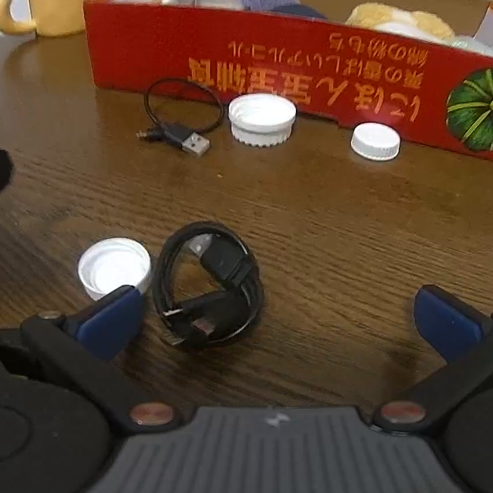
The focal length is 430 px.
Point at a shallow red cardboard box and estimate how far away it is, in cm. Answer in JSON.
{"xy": [316, 76], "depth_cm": 26.1}
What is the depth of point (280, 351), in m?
0.15
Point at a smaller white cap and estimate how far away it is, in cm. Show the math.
Pixel: (374, 142)
Edges: (351, 137), (400, 147)
Apparent size = sqrt((400 - 351)**2 + (147 - 137)**2) = 50 px
True size ~ 3.0 cm
Depth = focal length * true size / apparent size = 430 * 3.0 / 50 = 25.8 cm
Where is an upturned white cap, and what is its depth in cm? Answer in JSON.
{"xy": [115, 268], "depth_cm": 16.1}
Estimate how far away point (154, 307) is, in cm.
15.7
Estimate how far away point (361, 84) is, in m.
0.26
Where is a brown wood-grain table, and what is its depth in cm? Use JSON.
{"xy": [339, 237], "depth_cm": 19.8}
